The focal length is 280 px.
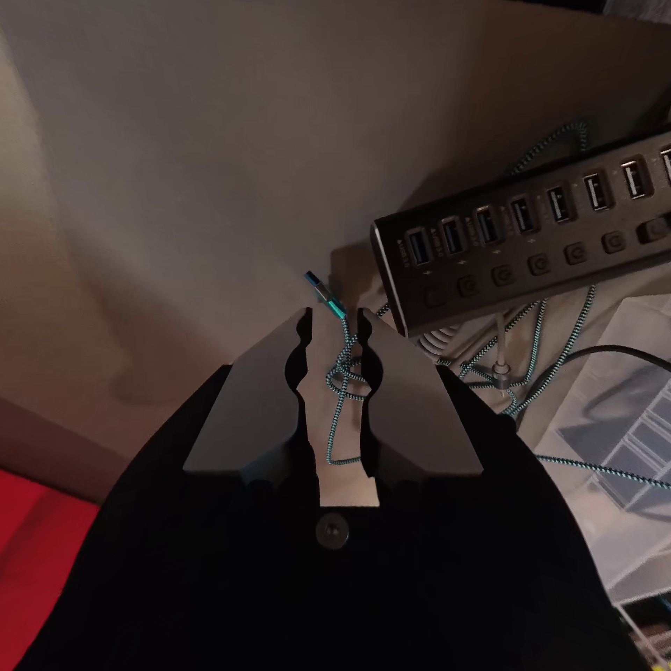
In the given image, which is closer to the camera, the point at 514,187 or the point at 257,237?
the point at 514,187

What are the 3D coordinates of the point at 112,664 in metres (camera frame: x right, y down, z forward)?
(-0.029, 0.044, 0.037)

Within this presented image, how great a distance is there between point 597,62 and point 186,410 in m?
0.22

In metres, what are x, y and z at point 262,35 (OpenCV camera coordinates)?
(-0.026, -0.108, 0.101)

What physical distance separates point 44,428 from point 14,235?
0.12m

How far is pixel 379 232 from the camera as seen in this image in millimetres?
111

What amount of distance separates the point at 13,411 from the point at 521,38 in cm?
31.1

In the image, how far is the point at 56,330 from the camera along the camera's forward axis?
141mm

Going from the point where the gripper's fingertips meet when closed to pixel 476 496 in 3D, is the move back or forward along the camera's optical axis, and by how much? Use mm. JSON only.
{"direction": "back", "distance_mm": 94}

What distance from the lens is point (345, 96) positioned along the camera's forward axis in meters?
0.12

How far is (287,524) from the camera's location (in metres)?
0.05

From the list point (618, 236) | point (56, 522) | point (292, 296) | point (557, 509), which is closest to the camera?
point (557, 509)

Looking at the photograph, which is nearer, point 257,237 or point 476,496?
point 476,496

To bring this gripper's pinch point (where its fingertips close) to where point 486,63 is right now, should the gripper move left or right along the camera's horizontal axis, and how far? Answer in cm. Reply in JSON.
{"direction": "right", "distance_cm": 6.3}

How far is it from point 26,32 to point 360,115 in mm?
114

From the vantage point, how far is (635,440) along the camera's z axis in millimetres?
195

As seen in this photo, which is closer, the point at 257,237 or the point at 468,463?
the point at 468,463

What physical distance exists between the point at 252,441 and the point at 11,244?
0.14 metres

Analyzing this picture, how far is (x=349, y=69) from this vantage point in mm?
111

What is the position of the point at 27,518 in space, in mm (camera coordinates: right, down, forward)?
(-188, 112, 172)

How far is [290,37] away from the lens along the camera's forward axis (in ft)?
0.34

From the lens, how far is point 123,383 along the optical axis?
0.538ft

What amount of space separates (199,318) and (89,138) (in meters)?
0.08

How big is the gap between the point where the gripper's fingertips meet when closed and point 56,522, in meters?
0.23

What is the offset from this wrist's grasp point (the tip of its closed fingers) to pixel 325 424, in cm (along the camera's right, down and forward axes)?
(-0.8, 8.1, 6.1)

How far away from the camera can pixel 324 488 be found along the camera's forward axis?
25.8cm

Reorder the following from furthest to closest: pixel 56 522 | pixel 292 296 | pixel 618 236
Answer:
1. pixel 56 522
2. pixel 292 296
3. pixel 618 236
